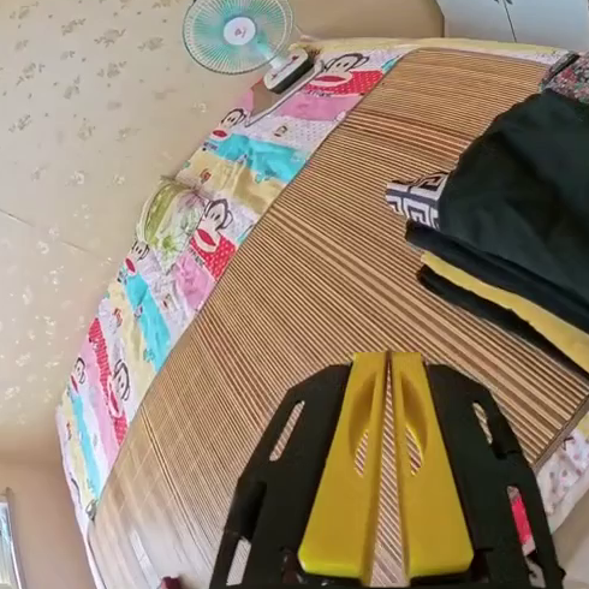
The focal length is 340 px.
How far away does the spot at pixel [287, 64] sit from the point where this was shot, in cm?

157.0 cm or so.

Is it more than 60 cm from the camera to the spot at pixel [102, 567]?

Yep.

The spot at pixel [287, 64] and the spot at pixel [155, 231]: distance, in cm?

My estimate is 104.4 cm.

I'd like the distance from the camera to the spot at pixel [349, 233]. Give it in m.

I'd say 0.907 m.

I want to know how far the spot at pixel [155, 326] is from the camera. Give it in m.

Approximately 1.443 m.

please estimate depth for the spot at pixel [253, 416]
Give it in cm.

I'd say 88.0 cm.

